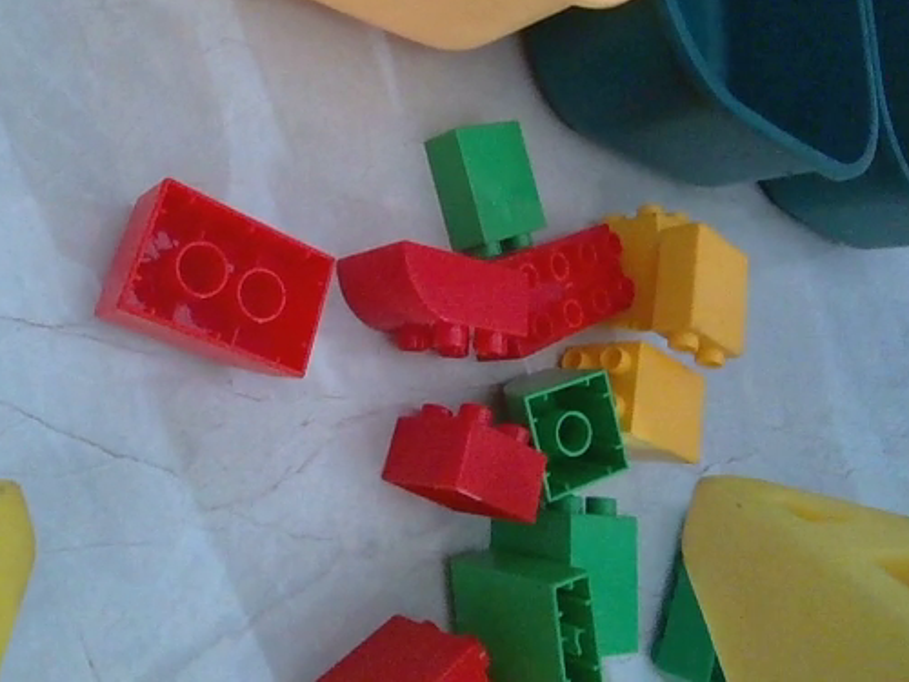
Tell me whether the tilted red brick seen at column 462, row 461 is left or right of the flat red brick seen at column 217, row 277 in the image. Right
Toward the flat red brick seen at column 217, row 277, does the tilted red brick seen at column 462, row 461 need to move up or down in the image? Up
